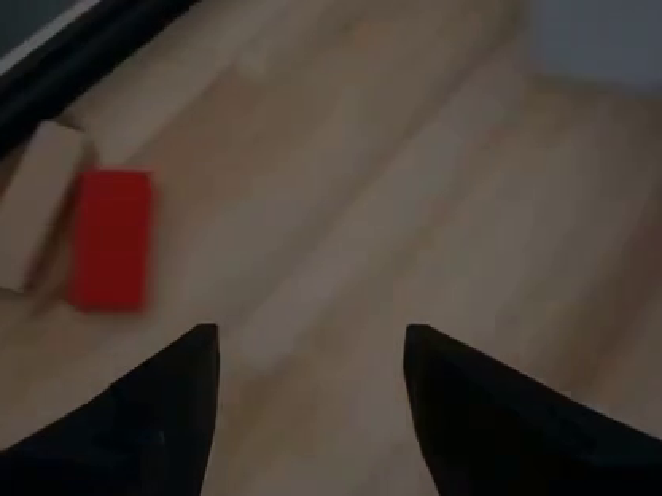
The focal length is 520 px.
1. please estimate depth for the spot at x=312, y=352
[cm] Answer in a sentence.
The estimated depth of the spot at x=312, y=352 from the camera is 23.0 centimeters.
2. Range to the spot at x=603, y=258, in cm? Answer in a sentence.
The spot at x=603, y=258 has a depth from the camera of 27.7 centimeters.
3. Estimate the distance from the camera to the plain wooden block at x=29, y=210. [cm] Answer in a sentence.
The plain wooden block at x=29, y=210 lies at roughly 20.7 centimeters from the camera.
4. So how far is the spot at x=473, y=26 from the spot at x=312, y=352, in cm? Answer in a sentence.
The spot at x=312, y=352 lies at a distance from the spot at x=473, y=26 of about 20.6 centimeters.
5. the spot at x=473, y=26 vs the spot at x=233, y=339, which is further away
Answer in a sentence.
Checking the spot at x=473, y=26 against the spot at x=233, y=339, the farther from the camera turns out to be the spot at x=473, y=26.
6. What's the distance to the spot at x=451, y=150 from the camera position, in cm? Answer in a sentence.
Looking through the camera, the spot at x=451, y=150 is about 27.7 centimeters away.
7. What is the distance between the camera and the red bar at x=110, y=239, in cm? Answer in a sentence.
From the lens, the red bar at x=110, y=239 is about 20.9 centimeters away.
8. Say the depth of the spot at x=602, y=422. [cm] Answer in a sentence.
The spot at x=602, y=422 appears at a camera distance of 6.9 centimeters.
